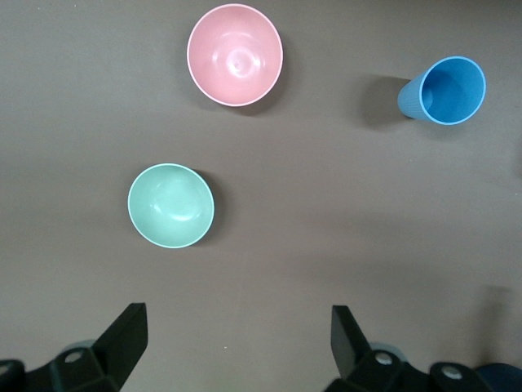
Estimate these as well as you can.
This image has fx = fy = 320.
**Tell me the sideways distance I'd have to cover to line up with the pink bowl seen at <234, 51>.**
Roughly 2.9 cm left.

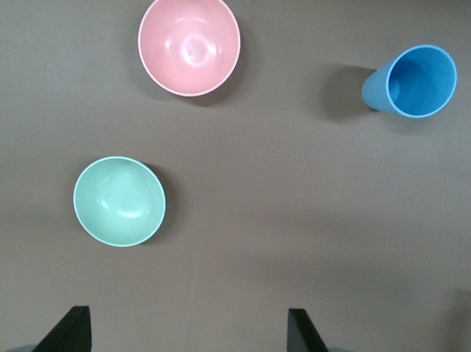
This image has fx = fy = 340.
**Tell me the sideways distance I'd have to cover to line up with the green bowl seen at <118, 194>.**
Roughly 13.7 cm left.

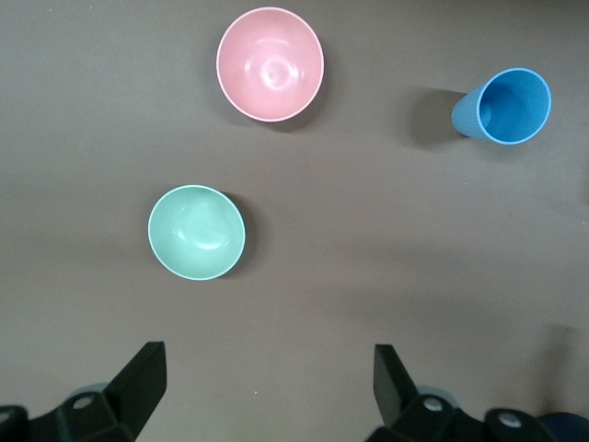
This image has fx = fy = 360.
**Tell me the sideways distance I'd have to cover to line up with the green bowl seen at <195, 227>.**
Roughly 13.8 cm left.

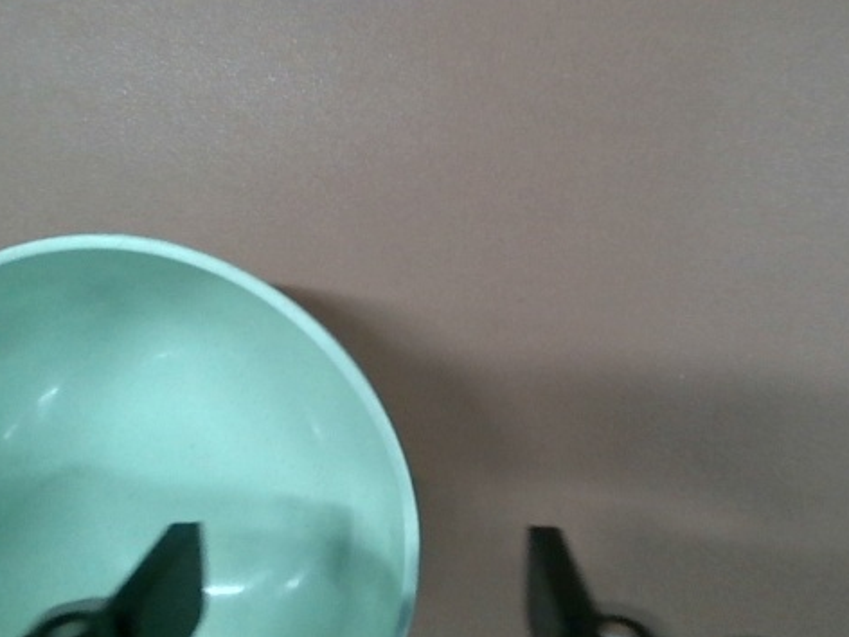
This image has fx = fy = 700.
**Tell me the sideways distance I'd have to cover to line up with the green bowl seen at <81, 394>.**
Roughly 8.1 cm left.

